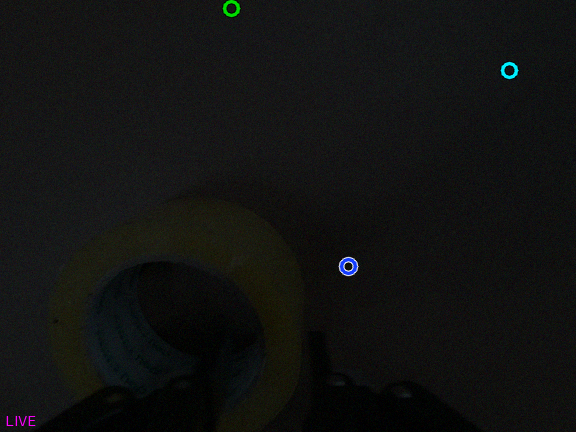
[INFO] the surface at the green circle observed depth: 7 inches
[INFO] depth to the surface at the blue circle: 7 inches
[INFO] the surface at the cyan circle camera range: 6 inches
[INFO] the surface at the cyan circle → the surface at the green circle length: 5 inches
